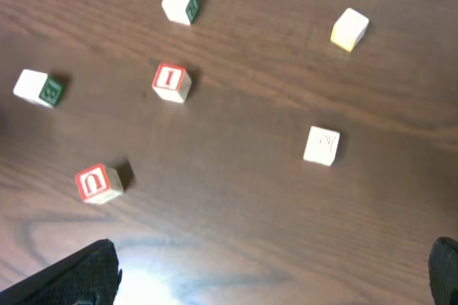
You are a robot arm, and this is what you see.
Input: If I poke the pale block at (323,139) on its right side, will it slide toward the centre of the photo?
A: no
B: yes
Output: B
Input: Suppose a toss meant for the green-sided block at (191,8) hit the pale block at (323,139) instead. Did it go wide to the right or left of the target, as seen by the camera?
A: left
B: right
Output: B
